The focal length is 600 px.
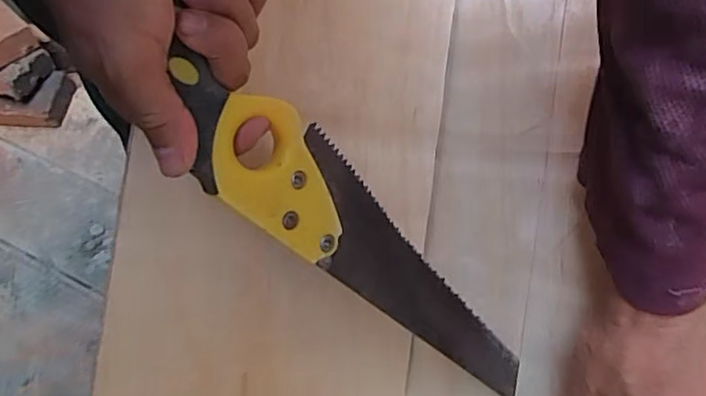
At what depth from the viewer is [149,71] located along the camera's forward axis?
0.243 meters

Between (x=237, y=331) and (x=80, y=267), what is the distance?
640 millimetres

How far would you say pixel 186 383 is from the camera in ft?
1.243

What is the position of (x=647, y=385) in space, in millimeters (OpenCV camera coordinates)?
(143, 90, 299)

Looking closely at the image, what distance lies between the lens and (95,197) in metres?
0.991

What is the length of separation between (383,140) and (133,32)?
25.3cm

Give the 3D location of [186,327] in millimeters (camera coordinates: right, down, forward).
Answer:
(-102, 78, 376)

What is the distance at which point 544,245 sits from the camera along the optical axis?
40.6cm

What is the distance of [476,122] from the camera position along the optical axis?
0.469 meters

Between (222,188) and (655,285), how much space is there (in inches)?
7.95

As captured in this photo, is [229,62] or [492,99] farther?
[492,99]

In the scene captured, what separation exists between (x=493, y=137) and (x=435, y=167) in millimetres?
62

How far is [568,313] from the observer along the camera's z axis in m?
0.383

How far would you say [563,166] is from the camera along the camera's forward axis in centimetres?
39.8

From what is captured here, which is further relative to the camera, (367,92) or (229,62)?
(367,92)

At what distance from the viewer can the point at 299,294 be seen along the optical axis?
1.377 feet

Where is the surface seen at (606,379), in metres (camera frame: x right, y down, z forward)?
(0.127, 0.090, 0.309)

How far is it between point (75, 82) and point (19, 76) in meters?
0.096

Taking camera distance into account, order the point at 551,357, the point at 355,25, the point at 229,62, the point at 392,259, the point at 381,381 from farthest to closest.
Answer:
1. the point at 381,381
2. the point at 355,25
3. the point at 551,357
4. the point at 392,259
5. the point at 229,62

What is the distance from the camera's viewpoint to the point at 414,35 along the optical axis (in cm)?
47.0

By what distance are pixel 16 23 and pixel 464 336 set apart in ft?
3.204

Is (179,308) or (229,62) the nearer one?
(229,62)

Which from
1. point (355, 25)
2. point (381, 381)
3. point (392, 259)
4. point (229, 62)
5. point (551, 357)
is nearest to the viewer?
point (229, 62)
